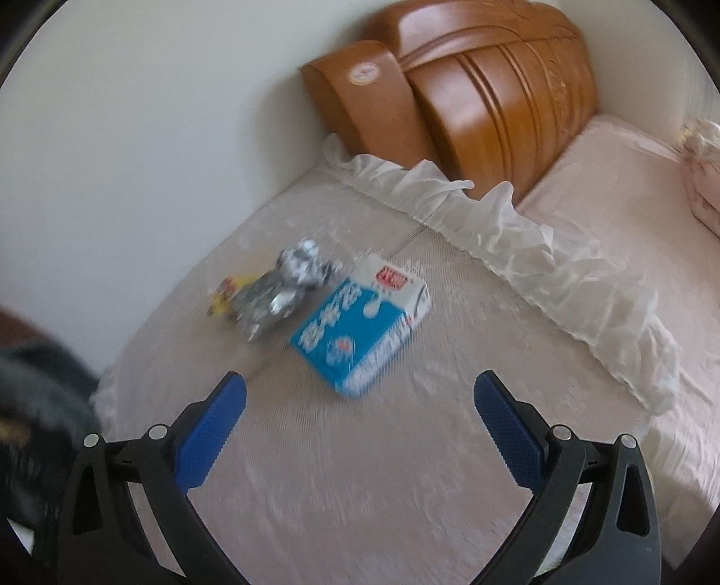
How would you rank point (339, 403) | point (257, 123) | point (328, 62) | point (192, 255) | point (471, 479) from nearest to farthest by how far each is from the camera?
point (471, 479) < point (339, 403) < point (328, 62) < point (257, 123) < point (192, 255)

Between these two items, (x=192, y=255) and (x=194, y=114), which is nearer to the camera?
(x=194, y=114)

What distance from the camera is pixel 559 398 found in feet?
0.519

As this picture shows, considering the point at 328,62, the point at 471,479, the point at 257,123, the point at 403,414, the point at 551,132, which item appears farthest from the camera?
the point at 551,132

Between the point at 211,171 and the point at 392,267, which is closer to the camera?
the point at 392,267

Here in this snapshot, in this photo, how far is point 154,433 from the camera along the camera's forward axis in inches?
2.44

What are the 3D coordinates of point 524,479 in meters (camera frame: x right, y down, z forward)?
(0.051, 0.057, 0.061)

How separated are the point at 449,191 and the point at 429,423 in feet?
0.819

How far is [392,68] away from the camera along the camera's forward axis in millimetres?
337

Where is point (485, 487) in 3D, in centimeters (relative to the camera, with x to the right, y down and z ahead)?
(8.9, 13.5, 14.6)

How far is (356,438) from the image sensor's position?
201 millimetres

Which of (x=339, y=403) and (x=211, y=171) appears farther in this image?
(x=211, y=171)

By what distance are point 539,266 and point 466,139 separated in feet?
1.141

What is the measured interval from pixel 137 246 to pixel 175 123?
218 millimetres

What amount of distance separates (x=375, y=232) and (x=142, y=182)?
38.4 cm

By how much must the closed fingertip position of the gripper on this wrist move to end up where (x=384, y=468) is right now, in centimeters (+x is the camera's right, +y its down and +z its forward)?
(1.8, 9.3, 5.1)

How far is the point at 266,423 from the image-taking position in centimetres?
23.4

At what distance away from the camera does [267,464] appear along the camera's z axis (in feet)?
0.687

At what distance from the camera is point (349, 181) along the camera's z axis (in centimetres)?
39.9

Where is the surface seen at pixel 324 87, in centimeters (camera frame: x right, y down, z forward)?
(-5.2, -31.2, 32.8)

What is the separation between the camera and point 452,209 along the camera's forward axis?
283 mm

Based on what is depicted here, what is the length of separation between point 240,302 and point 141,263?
278 millimetres

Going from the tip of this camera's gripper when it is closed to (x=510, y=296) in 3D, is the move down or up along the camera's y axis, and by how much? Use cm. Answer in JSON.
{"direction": "up", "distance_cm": 3.6}

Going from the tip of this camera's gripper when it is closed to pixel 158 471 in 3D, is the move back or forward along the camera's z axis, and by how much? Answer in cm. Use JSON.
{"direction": "back", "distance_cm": 8.1}

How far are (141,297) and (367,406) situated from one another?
471 mm

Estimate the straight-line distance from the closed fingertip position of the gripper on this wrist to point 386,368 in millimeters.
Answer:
102

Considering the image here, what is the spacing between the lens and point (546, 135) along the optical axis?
1.854ft
